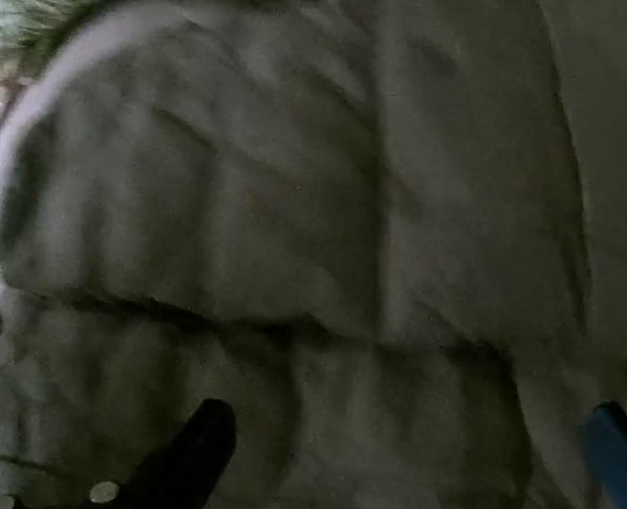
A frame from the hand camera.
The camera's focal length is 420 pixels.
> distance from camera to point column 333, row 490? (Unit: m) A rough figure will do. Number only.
0.16
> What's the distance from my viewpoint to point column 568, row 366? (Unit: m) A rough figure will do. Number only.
0.14
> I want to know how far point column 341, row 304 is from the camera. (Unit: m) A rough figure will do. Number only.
0.18
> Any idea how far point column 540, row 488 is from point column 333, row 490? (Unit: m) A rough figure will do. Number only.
0.08
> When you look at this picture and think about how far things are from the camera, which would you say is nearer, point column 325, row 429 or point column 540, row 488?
point column 540, row 488
